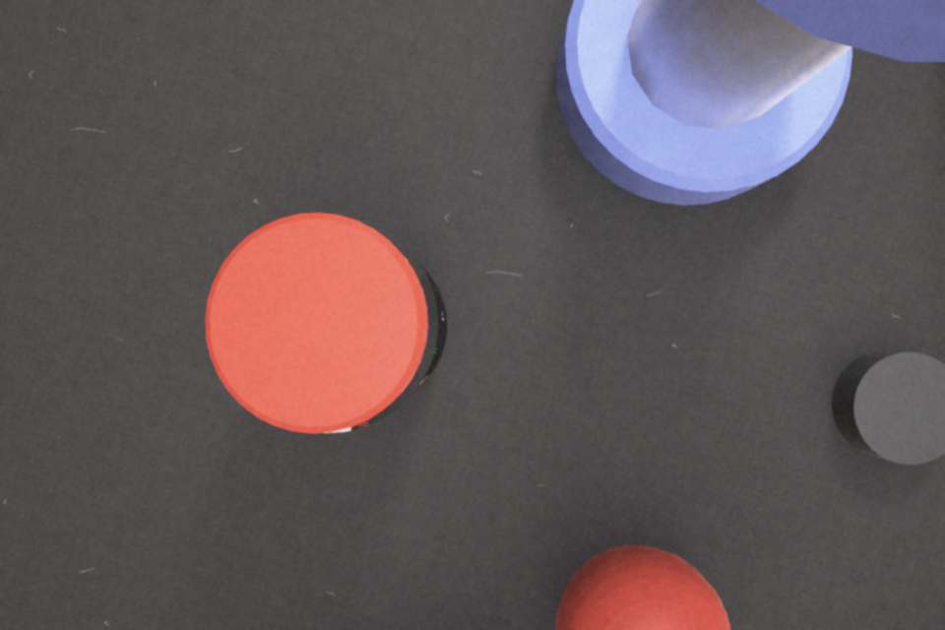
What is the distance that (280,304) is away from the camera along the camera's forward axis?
0.186 metres

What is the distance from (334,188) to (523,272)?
0.289 feet

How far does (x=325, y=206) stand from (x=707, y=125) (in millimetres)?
156

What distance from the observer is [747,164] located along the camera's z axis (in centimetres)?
25.2

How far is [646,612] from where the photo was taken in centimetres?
22.9

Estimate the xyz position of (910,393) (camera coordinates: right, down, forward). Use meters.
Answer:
(0.174, 0.031, 0.268)

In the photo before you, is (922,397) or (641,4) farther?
(922,397)

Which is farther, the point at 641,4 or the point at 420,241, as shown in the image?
the point at 420,241

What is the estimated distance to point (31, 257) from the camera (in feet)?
0.939

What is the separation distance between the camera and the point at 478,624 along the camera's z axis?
28.2 centimetres

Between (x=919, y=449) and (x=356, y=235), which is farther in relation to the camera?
(x=919, y=449)

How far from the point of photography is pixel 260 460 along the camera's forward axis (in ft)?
0.932

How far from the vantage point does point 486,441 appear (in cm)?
28.4

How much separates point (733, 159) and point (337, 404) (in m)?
0.171

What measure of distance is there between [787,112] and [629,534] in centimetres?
17.8

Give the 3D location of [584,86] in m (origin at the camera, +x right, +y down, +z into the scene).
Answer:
(0.042, -0.086, 0.252)

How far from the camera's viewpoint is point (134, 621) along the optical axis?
0.927 ft
